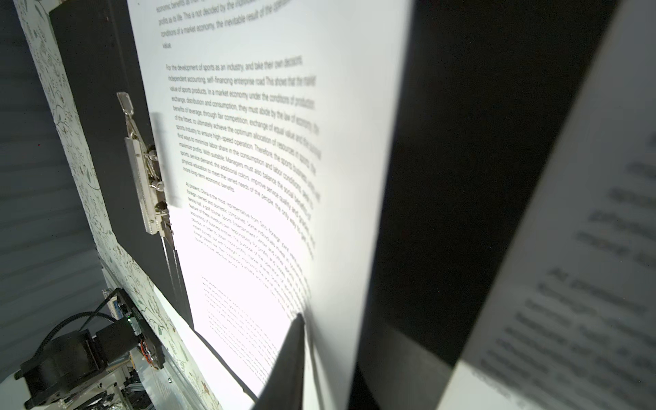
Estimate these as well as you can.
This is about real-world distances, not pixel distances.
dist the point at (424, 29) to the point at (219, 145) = 4 in
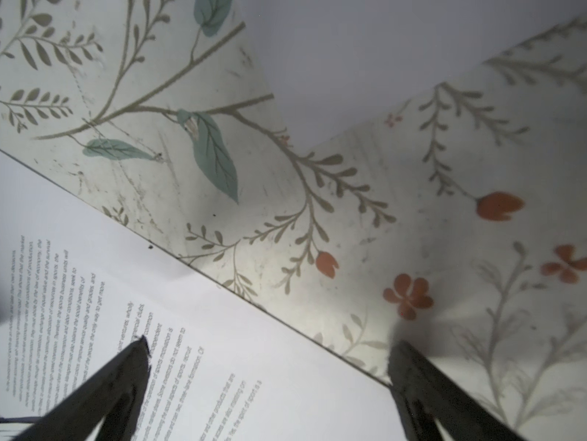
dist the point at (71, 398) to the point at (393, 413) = 5 in
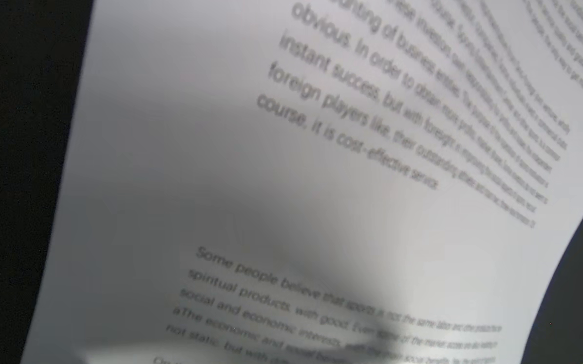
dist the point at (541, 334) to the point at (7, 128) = 9 in
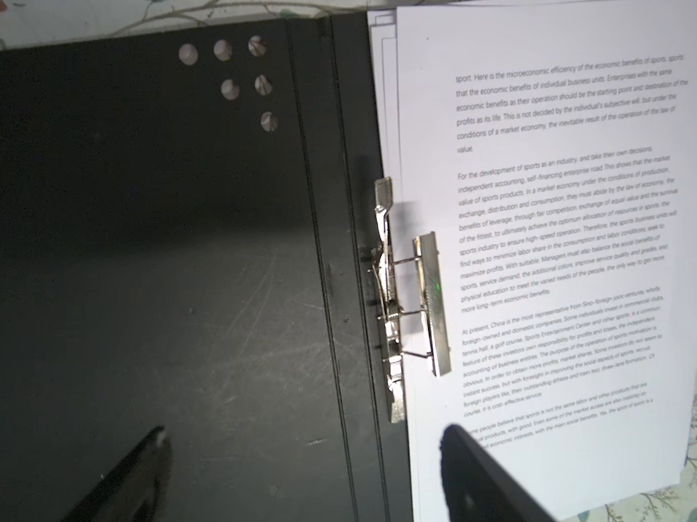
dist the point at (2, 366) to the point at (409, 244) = 8 in
